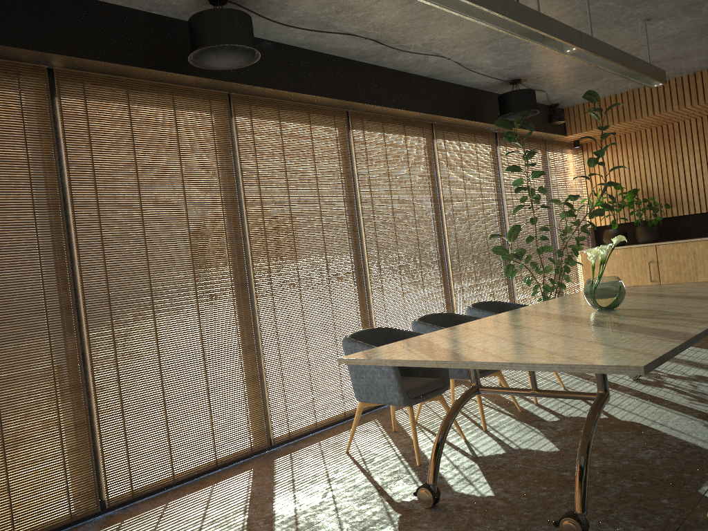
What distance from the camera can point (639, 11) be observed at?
18.6ft

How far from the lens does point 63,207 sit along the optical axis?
4146 mm

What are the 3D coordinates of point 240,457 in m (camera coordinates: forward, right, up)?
(4.99, -0.92, -1.56)

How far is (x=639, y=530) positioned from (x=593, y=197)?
8164 millimetres

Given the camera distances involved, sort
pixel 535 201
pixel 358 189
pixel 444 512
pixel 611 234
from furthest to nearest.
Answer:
pixel 611 234 > pixel 535 201 > pixel 358 189 > pixel 444 512

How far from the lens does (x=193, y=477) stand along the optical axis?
470 centimetres

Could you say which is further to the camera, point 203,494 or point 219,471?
point 219,471

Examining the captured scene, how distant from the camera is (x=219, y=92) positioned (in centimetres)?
515

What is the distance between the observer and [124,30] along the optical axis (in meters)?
4.31

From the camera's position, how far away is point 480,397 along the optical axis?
16.9 ft

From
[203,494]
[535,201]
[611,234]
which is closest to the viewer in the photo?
[203,494]

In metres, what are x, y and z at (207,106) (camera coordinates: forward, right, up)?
(5.05, -1.21, 1.31)

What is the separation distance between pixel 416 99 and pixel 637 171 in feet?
16.4

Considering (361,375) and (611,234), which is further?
(611,234)

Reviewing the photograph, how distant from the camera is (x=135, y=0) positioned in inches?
168

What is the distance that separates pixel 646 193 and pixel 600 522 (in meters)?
7.83

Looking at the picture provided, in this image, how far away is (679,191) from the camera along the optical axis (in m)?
9.48

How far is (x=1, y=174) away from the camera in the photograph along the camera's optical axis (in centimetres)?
389

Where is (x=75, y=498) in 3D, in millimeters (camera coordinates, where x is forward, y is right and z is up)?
(4038, -1837, -1537)

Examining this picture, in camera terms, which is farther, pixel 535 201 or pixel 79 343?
pixel 535 201

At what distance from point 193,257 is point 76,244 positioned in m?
0.91

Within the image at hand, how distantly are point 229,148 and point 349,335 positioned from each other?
6.13ft

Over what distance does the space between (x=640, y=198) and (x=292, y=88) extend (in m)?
6.84
